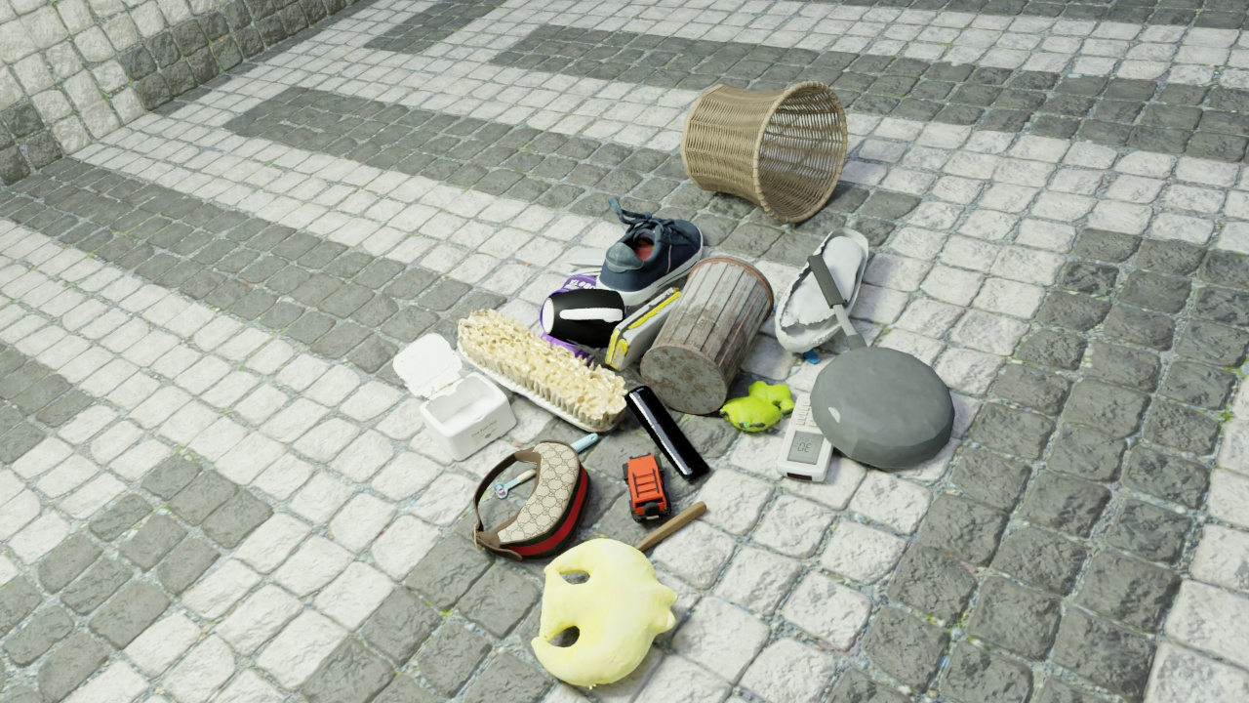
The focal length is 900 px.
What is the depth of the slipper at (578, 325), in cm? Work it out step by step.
Edges: (597, 278), (548, 344)
Actual size across the view ≈ 12.4 cm
Apparent size = √((597 − 548)² + (344 − 278)²) = 82 px
Distance from the camera = focal length × actual size ÷ apparent size = 900 × 12.4 ÷ 82 = 136.1 cm
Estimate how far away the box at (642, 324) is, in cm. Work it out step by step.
Edges: (676, 287), (610, 367)
Actual size across the view ≈ 14.7 cm
Apparent size = √((676 − 610)² + (367 − 287)²) = 104 px
Distance from the camera = focal length × actual size ÷ apparent size = 900 × 14.7 ÷ 104 = 127.2 cm
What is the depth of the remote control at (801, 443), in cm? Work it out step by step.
Edges: (808, 395), (785, 476)
Actual size across the view ≈ 10.6 cm
Apparent size = √((808 − 785)² + (476 − 395)²) = 84 px
Distance from the camera = focal length × actual size ÷ apparent size = 900 × 10.6 ÷ 84 = 113.6 cm
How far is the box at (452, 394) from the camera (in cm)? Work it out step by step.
Edges: (418, 338), (487, 444)
Actual size across the view ≈ 18.0 cm
Apparent size = √((487 − 418)² + (444 − 338)²) = 126 px
Distance from the camera = focal length × actual size ÷ apparent size = 900 × 18.0 ÷ 126 = 128.6 cm
